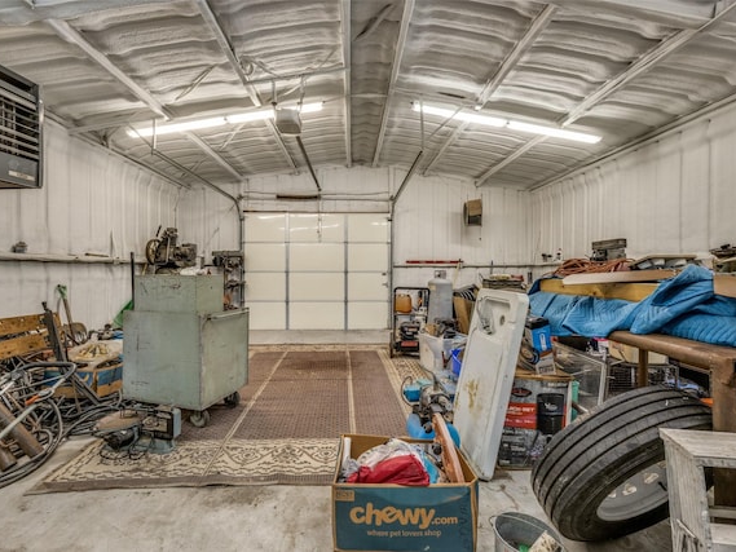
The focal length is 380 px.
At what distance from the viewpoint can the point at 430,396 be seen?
3253 millimetres

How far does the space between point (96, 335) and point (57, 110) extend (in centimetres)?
277

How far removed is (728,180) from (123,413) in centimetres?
638

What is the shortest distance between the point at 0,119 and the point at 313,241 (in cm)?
607

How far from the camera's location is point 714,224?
4276 millimetres

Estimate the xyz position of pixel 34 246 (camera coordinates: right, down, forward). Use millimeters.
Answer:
(-3721, -331, 4129)

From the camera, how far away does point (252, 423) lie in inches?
139

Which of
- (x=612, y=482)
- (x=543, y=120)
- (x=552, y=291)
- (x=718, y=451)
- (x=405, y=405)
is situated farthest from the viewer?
(x=543, y=120)

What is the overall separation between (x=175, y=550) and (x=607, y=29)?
480 centimetres

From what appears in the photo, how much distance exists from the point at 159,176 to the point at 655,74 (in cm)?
748

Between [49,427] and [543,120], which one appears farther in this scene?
[543,120]

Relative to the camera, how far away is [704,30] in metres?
3.02

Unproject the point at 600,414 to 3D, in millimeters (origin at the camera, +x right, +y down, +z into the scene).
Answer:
(1053, 627, 1756)

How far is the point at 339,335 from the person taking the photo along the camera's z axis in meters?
8.10

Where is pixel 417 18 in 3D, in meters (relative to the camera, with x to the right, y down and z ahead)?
(0.44, -2.31, 3.43)

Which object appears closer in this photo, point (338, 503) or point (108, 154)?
point (338, 503)

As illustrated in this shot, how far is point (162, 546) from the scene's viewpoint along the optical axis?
195cm

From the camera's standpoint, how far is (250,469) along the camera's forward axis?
270 cm

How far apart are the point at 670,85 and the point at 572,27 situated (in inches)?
64.4

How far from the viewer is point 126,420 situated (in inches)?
119

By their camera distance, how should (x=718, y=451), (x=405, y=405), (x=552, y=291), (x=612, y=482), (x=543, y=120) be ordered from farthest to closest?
(x=543, y=120), (x=405, y=405), (x=552, y=291), (x=612, y=482), (x=718, y=451)

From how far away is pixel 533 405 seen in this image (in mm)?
2712

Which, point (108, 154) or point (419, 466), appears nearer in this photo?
point (419, 466)
